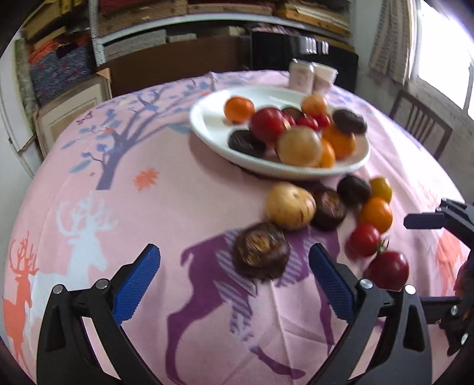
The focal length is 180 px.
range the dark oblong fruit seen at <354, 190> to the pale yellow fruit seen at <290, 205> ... 7 cm.
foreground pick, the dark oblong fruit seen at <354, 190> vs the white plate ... The dark oblong fruit.
